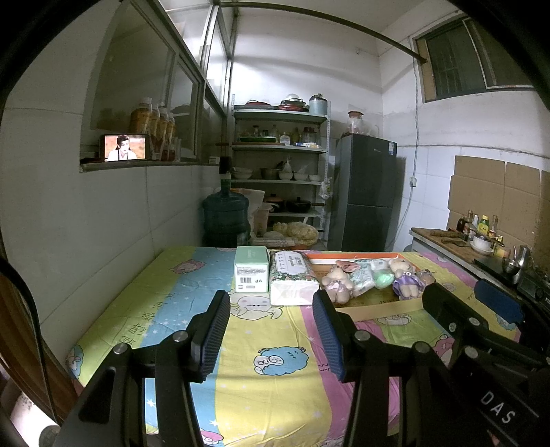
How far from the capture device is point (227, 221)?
113.3cm

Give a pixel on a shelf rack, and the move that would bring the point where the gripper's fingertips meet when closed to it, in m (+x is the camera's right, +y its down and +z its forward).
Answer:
(278, 178), offset (0.059, -0.663, 1.993)

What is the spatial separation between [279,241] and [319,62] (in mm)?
2450

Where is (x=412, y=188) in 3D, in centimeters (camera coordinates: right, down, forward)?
(148.7, -54.6, 184.7)

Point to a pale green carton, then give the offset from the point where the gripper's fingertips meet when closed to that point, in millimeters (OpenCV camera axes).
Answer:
[251, 268], offset (-40, 18, 256)

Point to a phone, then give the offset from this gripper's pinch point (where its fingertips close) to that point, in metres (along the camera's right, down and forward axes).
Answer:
(125,147), offset (-0.356, -0.257, 0.251)

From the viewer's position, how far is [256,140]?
1.948 meters

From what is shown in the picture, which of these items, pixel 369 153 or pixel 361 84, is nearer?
pixel 369 153

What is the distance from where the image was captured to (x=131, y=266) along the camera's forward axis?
432 millimetres

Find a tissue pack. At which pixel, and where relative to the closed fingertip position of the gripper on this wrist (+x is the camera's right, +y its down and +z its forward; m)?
[292,278], offset (0.033, 0.031, 0.222)

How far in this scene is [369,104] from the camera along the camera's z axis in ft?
6.991

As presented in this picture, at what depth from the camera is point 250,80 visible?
198.7 cm

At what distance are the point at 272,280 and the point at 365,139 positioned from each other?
1.966 m

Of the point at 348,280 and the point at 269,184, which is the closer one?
the point at 348,280

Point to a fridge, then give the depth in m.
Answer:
(364,192), 1.968 m

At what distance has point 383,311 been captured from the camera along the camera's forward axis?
319 mm

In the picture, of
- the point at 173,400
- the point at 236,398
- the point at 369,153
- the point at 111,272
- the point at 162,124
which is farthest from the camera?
the point at 369,153

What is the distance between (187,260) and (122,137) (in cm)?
36.9

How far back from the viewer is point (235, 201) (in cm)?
111.8

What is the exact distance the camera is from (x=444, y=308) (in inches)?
3.24

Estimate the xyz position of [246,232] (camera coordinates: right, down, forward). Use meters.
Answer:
(-0.153, -0.041, 1.222)

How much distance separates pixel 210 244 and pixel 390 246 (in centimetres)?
210.7

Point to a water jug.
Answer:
(225,215)
